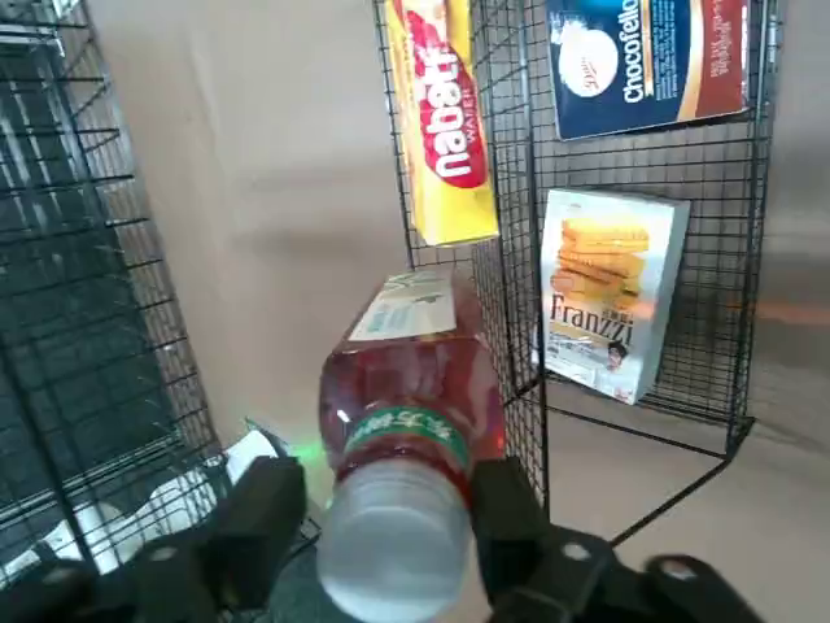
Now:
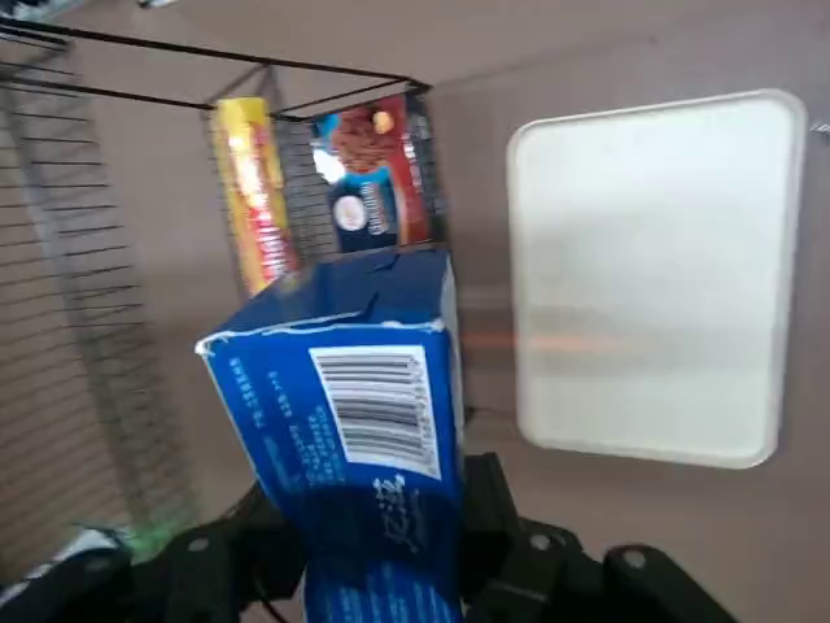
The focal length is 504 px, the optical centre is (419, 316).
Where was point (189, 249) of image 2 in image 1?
[356, 135]
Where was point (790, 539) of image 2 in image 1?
out of view
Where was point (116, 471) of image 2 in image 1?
[276, 379]
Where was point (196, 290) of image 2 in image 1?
[360, 188]
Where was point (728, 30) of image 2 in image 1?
out of view
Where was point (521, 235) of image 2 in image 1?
out of view
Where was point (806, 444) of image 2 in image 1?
out of view
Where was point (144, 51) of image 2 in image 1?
out of view
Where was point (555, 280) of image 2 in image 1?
out of view
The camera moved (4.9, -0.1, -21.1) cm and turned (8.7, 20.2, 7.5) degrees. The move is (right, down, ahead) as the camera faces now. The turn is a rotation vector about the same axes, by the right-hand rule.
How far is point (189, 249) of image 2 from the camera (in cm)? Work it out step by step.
Match in image 1: (356, 135)
Lens distortion: small
Corrected for the turn = (356, 135) rotated by (-8.7, -20.2, -7.5) degrees = (145, 224)
Parallax in x = 145 − 189 = -44 px
Pixels from centre = 145 − 419 = -274 px
Depth = (focal length × move right − pixels from centre × move ahead) / parallax = (504 × 4.9 − (-274) × (-21.1)) / (-44) = (2469.6 − 5781.4) / (-44) = -3311.8 / (-44) = 75.3 cm
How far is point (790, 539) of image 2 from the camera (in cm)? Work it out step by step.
Match in image 1: out of view, so can't triangulate
Estimated depth ≈ 53.9 cm
